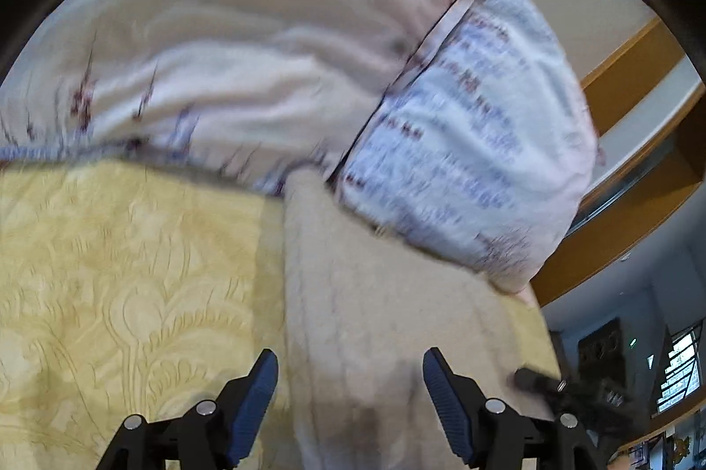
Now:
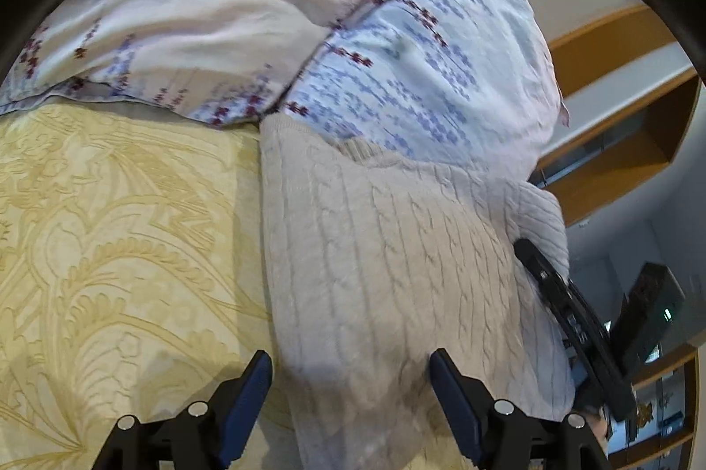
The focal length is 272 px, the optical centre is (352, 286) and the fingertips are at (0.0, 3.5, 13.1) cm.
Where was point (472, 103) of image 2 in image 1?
[516, 166]
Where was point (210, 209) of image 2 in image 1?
[279, 283]
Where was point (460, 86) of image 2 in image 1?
[503, 151]
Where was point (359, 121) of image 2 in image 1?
[413, 193]
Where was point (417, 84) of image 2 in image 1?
[464, 153]
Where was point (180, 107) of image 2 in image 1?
[243, 178]
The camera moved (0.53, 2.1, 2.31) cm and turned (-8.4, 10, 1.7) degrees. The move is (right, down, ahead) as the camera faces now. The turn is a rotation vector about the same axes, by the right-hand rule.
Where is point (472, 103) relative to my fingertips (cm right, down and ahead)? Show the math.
In image 1: (516, 166)
Lens distortion: too large to triangulate
Estimated depth ~ 20.5 cm
Right of the camera ~ 12.0 cm
Down from the camera ~ -18.3 cm
From the fingertips = (right, down, depth) - fingertips = (12.0, -18.3, 20.5) - (0.0, 3.5, 13.1) = (12.0, -21.8, 7.4) cm
Between the fingers? no
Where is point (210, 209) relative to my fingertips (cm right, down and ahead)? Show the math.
In image 1: (279, 283)
Lens distortion: too large to triangulate
Estimated depth ~ 13.9 cm
Right of the camera ~ -8.3 cm
Down from the camera ~ -4.5 cm
From the fingertips = (right, down, depth) - fingertips = (-8.3, -4.5, 13.9) - (0.0, 3.5, 13.1) = (-8.3, -8.0, 0.8) cm
Between the fingers? no
